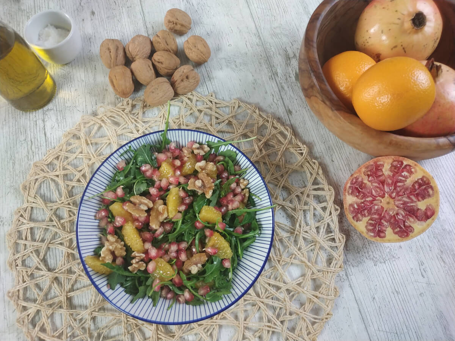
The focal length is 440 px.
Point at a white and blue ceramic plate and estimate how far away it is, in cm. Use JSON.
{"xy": [145, 304], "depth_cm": 44.9}
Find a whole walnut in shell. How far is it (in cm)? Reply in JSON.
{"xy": [121, 81], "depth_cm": 54.0}
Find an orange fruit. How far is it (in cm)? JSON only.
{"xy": [394, 93], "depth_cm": 43.2}
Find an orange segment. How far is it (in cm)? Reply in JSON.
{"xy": [132, 238], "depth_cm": 45.8}
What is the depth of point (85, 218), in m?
0.462
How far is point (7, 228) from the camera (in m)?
0.525
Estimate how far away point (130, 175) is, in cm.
49.1
